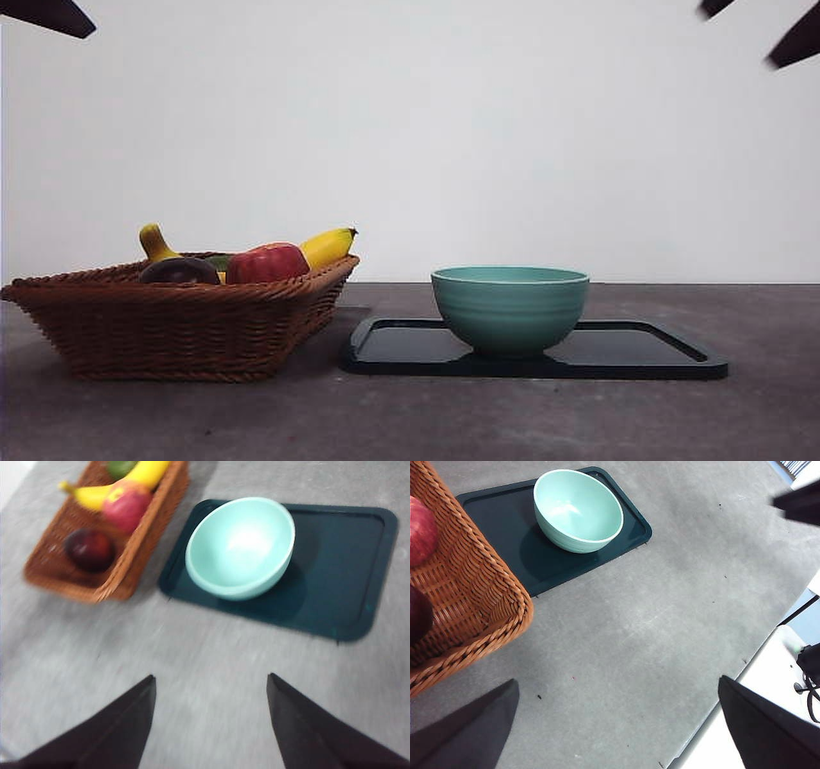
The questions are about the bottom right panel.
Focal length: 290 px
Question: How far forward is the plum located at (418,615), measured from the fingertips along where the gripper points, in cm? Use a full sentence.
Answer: Along the tool axis, the plum located at (418,615) sits beyond the tool tip by 12.6 cm.

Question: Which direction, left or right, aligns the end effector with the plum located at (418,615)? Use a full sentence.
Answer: In this image, the plum located at (418,615) sits on the gripper's left.

